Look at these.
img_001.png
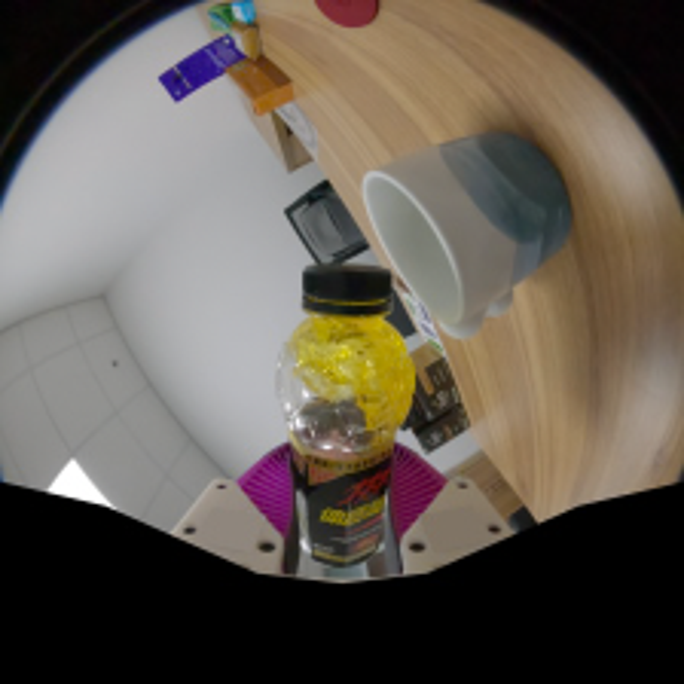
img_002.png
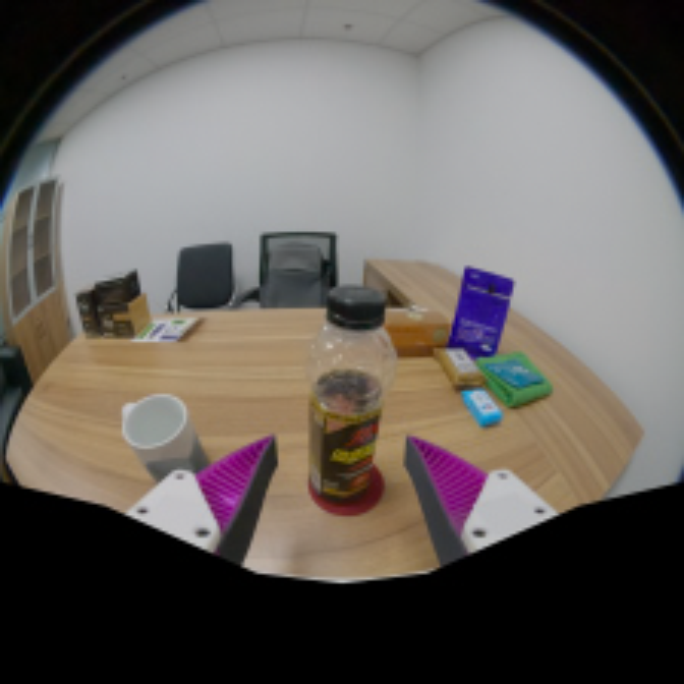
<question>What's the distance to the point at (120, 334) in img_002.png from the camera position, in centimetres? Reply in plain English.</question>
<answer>Relative to the camera, the point at (120, 334) in img_002.png sits at a depth of 54 centimetres.</answer>
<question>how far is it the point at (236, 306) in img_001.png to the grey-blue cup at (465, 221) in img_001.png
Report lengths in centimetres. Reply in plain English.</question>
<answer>The vector from the point at (236, 306) in img_001.png to the grey-blue cup at (465, 221) in img_001.png has a length of 183 centimetres.</answer>
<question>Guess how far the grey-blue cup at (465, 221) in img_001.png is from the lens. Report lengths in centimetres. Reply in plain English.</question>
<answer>From the lens, the grey-blue cup at (465, 221) in img_001.png is about 8 centimetres away.</answer>
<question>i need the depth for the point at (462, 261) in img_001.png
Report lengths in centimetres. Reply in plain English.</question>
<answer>The camera is separated from the point at (462, 261) in img_001.png by 9 centimetres.</answer>
